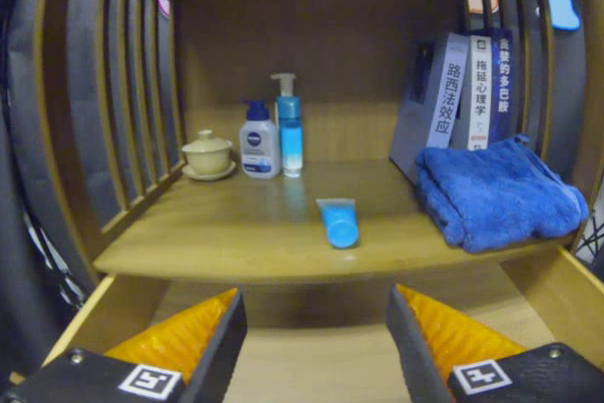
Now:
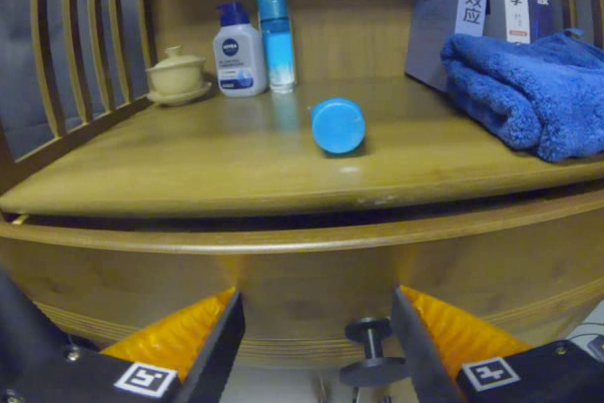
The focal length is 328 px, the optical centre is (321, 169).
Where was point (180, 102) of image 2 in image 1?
[211, 180]
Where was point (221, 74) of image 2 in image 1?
[245, 159]
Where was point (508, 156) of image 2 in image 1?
[445, 249]
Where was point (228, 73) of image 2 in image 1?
[251, 159]
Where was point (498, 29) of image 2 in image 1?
[462, 136]
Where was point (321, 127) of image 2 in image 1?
[331, 230]
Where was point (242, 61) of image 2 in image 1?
[263, 151]
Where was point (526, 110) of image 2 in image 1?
[456, 224]
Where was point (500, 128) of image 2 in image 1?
[443, 229]
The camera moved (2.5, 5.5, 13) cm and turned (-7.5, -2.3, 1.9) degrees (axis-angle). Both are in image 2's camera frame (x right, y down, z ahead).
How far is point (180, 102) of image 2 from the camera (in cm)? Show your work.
In image 1: (211, 180)
Lens distortion: too large to triangulate
Estimated depth ≈ 39.6 cm
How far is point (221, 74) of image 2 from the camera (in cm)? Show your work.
In image 1: (245, 159)
Lens distortion: too large to triangulate
Estimated depth ≈ 39.6 cm
